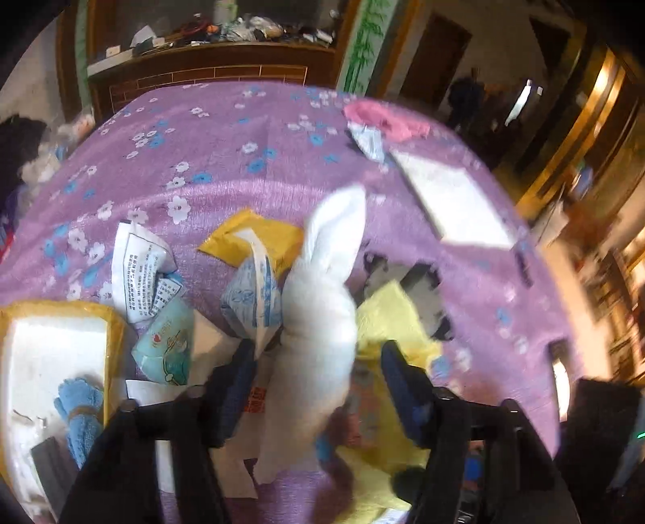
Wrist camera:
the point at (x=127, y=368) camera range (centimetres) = 12.0
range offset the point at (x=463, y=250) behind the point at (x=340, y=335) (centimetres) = 15.7
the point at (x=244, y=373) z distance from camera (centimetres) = 9.0
